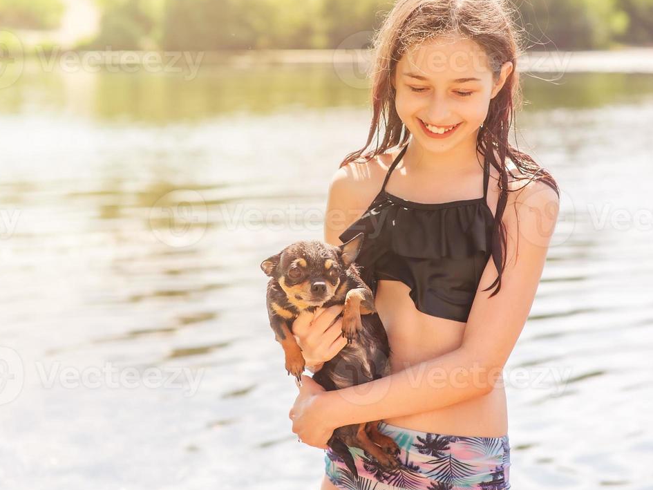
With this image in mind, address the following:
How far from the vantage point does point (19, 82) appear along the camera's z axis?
4262cm

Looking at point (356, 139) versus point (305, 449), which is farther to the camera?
point (356, 139)

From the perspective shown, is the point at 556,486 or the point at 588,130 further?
the point at 588,130

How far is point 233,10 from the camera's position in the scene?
191ft

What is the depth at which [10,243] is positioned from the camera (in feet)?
41.2

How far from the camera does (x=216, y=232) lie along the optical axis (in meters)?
12.9

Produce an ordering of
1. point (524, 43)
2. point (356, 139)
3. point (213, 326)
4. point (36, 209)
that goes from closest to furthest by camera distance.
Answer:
point (524, 43) → point (213, 326) → point (36, 209) → point (356, 139)

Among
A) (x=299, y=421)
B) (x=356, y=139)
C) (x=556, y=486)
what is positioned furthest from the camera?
(x=356, y=139)

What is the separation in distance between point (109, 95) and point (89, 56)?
23614mm

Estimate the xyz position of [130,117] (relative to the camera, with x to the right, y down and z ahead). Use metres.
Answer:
(-5.05, -3.27, 28.37)

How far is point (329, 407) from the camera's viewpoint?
3.05 m

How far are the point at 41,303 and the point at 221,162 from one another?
391 inches

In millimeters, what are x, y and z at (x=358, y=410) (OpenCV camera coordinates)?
(90, 461, 3054)

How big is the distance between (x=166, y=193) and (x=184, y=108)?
15.0 meters

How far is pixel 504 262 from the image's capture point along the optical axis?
318 cm

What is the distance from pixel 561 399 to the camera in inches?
276

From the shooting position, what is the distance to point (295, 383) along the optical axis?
24.6 ft

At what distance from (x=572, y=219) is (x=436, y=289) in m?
10.6

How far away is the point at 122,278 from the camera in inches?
421

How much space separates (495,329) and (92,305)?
6.95 meters

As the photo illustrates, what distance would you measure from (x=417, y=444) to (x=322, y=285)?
551 mm

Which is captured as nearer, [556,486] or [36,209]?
[556,486]

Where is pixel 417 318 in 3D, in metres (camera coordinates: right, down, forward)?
(0.27, 0.22, 3.28)
